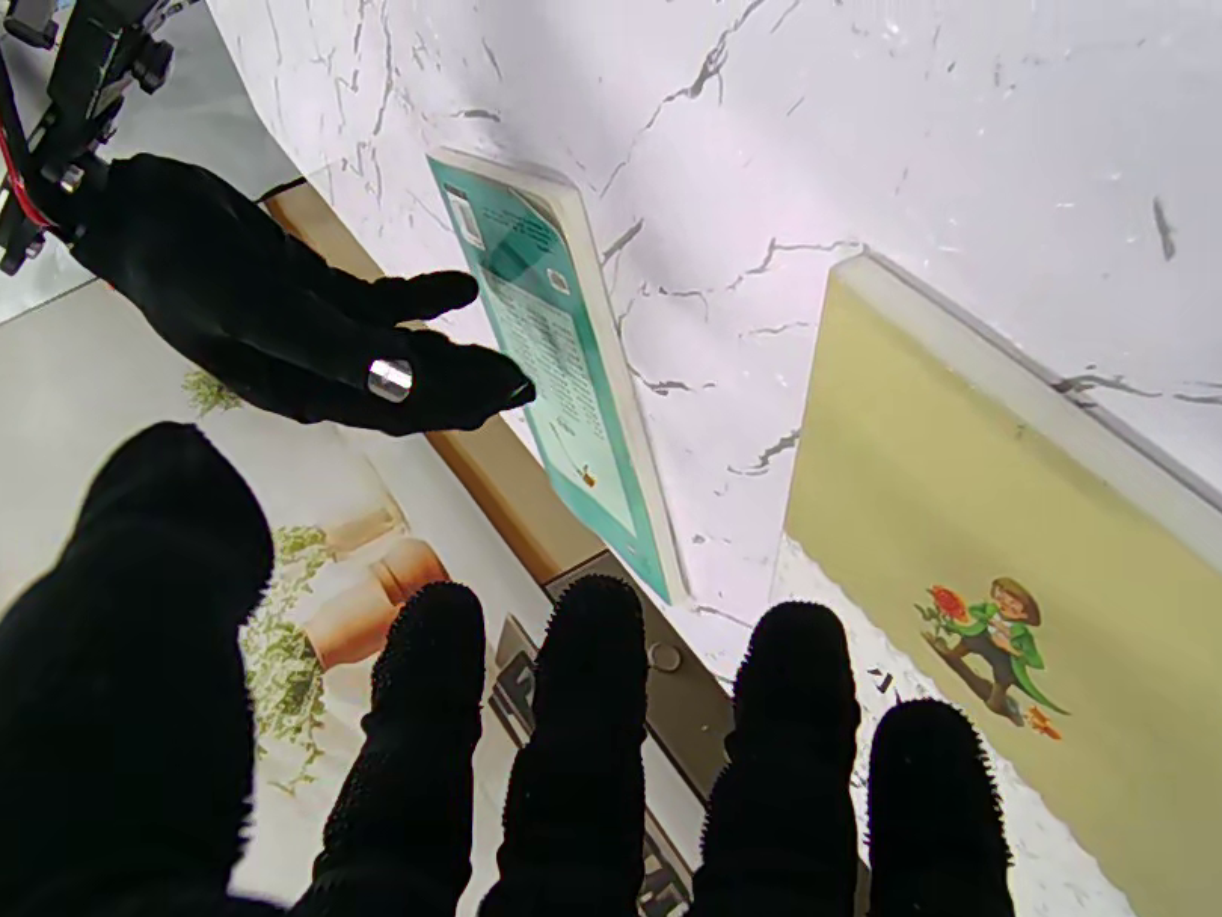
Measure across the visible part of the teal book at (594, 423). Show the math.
Physical size ≈ 22.2 cm
Edges: (499, 165), (659, 596)
Size in pixels = sqrt((659 - 499)^2 + (596 - 165)^2) = 460 px
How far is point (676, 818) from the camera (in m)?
0.575
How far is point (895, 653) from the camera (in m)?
0.239
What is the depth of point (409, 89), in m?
0.390
